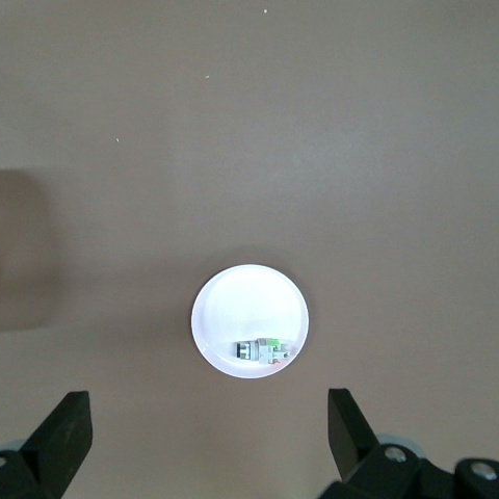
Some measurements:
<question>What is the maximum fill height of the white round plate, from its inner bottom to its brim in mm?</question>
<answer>14</answer>
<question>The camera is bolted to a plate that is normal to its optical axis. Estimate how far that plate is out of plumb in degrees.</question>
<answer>83</answer>
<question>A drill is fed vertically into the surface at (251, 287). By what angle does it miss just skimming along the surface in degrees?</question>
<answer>89</answer>
